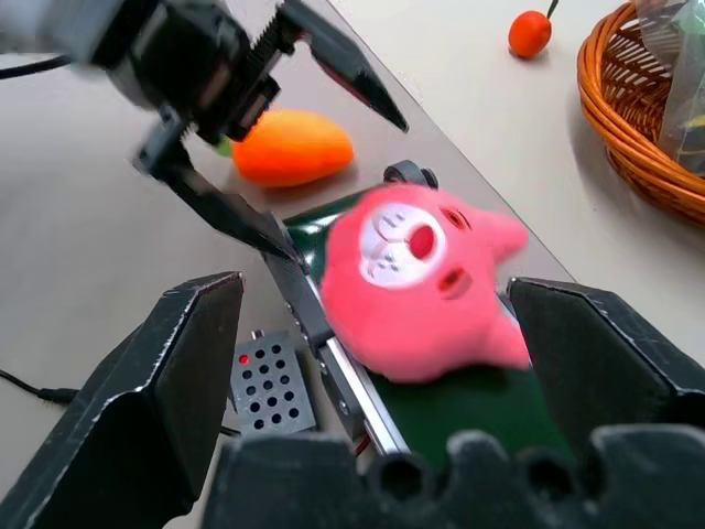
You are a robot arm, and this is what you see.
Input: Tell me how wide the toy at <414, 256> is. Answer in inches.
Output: 3.4
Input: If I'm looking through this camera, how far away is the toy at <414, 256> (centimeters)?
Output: 21.0
